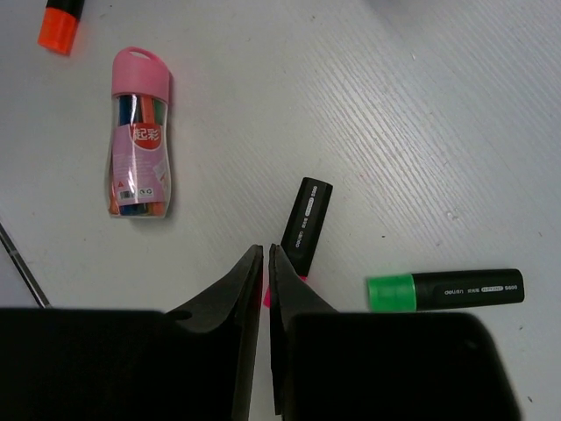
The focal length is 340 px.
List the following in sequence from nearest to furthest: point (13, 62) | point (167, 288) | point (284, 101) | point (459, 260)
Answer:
point (459, 260)
point (284, 101)
point (167, 288)
point (13, 62)

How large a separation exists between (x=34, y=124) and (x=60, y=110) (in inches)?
1.21

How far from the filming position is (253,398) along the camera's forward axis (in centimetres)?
7.6

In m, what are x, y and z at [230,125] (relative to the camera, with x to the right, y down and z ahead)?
(-0.041, -0.074, 0.282)

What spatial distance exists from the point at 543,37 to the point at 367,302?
225mm

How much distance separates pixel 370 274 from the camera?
0.866 feet

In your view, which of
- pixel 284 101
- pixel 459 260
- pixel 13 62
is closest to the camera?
pixel 459 260

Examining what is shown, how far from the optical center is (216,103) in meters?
0.284

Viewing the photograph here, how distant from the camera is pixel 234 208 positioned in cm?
28.3

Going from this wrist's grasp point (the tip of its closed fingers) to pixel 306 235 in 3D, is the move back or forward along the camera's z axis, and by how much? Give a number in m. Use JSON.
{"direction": "forward", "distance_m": 0.109}

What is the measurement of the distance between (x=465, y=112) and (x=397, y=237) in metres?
0.103

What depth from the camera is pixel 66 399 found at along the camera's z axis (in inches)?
1.15

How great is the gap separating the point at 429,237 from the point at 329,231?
0.243 ft

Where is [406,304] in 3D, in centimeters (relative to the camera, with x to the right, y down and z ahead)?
(9.0, 6.4, 24.5)

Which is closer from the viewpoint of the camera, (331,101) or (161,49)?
(331,101)

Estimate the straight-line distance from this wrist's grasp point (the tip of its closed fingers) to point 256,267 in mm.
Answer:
32

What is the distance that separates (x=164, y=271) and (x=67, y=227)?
4.12 inches

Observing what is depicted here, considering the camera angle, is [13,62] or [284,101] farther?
[13,62]

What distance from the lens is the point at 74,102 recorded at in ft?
1.018

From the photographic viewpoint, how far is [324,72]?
0.875 feet

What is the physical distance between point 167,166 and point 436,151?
208 mm

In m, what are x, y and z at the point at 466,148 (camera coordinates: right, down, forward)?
(0.136, -0.049, 0.249)

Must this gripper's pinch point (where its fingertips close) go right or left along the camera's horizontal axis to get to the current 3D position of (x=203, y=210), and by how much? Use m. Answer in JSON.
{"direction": "left", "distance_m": 0.058}

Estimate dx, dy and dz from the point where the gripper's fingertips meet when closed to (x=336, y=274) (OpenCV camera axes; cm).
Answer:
(5.0, 2.9, 11.9)

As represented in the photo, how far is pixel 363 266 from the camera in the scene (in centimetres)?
26.5

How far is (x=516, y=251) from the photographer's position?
9.60 inches

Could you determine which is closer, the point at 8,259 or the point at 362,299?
the point at 362,299
